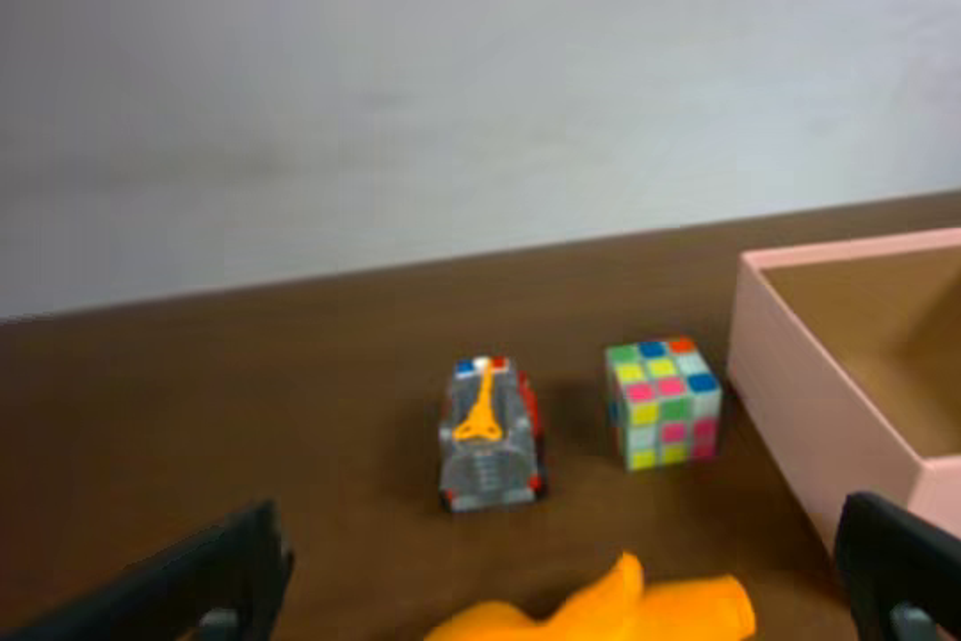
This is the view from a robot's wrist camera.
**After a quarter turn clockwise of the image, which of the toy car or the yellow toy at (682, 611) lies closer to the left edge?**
The yellow toy.

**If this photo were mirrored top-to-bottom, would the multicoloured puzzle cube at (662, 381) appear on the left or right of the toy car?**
Right.

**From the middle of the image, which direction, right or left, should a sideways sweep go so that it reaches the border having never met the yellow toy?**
Left.

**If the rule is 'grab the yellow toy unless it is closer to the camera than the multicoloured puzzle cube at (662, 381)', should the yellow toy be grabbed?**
No.

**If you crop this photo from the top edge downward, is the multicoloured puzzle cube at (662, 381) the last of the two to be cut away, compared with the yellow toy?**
No.

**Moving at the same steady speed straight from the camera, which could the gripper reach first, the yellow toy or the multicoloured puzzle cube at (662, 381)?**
The yellow toy.

